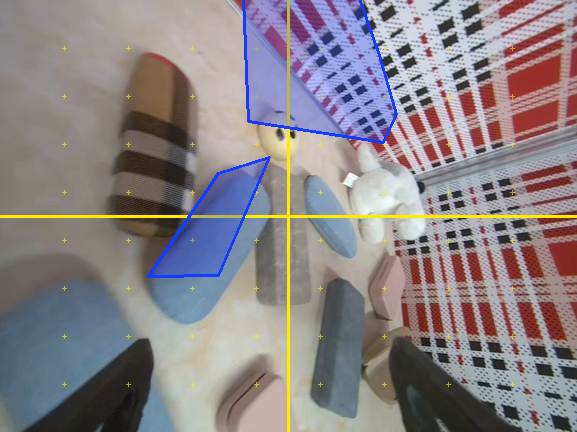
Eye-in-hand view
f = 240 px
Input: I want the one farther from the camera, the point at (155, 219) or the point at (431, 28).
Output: the point at (431, 28)
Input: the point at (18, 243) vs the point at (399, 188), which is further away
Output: the point at (399, 188)
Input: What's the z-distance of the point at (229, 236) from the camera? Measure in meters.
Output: 0.225 m
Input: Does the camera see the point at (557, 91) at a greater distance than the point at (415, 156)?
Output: no
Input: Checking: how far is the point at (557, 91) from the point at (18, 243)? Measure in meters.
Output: 0.840 m
